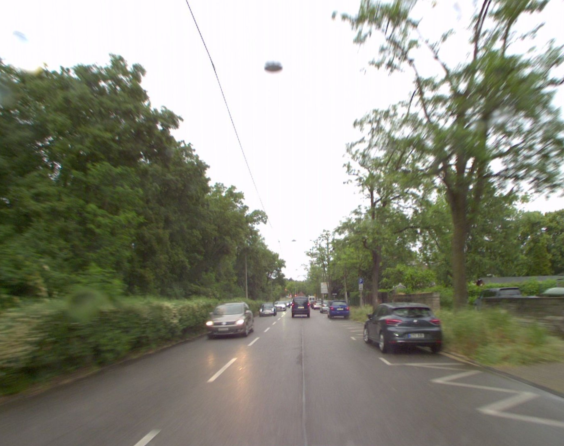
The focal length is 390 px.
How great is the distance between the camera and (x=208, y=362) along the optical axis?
9.65 meters

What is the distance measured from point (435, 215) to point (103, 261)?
19.6m

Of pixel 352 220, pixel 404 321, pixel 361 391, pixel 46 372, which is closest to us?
pixel 361 391

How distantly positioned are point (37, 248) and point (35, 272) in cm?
194

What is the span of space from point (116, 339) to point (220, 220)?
1640 inches

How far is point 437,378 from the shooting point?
696 centimetres

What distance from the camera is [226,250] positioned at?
5324 cm

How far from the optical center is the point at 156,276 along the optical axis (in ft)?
119

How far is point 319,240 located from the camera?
71.0 meters

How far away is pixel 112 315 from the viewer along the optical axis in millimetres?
10205

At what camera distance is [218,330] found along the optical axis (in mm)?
16903

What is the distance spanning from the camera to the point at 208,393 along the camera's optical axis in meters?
6.28

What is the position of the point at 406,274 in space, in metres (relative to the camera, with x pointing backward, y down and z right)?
(-39.60, 5.16, 12.82)

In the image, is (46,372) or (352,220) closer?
(46,372)

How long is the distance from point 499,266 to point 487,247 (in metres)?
3.70

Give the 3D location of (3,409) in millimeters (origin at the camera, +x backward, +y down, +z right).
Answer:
(-6534, 3159, -4795)

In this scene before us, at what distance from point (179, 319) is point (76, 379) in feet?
24.0

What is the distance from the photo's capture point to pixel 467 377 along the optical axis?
7.13m

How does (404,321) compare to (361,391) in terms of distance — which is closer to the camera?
(361,391)

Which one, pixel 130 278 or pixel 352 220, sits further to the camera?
pixel 130 278

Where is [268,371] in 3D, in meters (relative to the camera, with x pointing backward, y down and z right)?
(-8.00, 3.10, -0.28)

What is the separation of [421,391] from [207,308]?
15.6 m

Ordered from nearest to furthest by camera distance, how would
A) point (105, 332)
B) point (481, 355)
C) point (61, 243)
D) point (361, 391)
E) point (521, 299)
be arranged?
point (361, 391) < point (481, 355) < point (105, 332) < point (521, 299) < point (61, 243)
